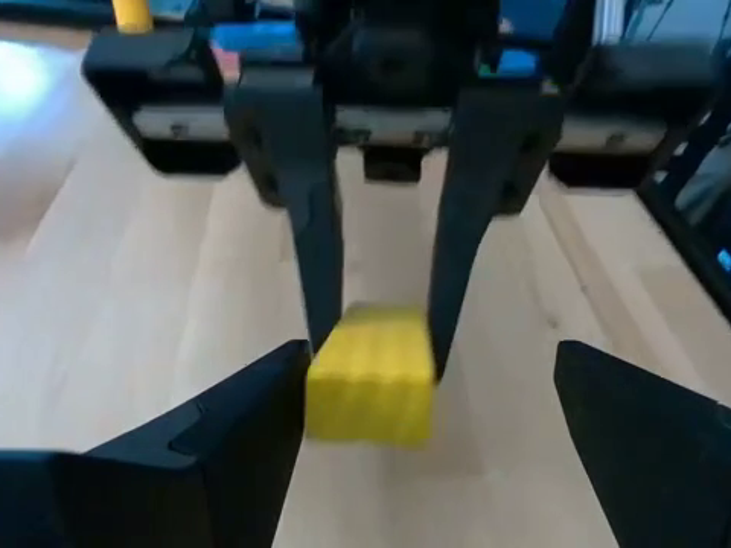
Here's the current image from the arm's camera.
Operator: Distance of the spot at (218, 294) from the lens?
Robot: Approximately 10.4 inches
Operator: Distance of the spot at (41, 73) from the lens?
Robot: Approximately 15.7 inches
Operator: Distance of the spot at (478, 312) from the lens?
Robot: Approximately 11.0 inches
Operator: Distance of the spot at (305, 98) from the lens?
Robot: Approximately 5.3 inches
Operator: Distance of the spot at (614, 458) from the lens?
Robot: Approximately 3.2 inches
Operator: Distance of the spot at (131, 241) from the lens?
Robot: Approximately 11.1 inches
